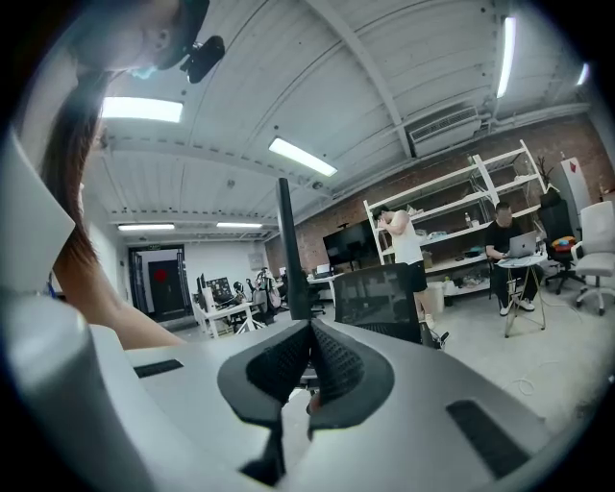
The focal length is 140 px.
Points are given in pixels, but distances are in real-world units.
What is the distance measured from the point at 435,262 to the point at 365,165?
2.483 m

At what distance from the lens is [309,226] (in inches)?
172.32

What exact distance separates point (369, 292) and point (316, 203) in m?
3.662

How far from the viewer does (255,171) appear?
7.027 feet

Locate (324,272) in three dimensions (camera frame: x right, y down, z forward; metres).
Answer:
(0.326, 0.589, 3.507)

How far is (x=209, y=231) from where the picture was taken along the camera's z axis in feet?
13.129

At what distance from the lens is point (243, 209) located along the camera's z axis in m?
3.656

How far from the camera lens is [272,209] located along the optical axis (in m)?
4.175

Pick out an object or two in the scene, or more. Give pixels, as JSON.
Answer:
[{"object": "thin dark bar", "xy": [286, 251]}]

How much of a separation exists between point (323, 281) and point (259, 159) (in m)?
2.686

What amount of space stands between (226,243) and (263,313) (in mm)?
3966

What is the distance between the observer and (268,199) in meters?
3.522

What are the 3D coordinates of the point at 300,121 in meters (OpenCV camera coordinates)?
(-0.145, -1.722, 1.604)

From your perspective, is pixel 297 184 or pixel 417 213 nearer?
pixel 417 213

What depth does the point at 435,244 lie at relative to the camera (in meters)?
2.220

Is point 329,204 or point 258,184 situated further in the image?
point 329,204

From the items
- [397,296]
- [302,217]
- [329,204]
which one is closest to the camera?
[397,296]

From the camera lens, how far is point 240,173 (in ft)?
7.651
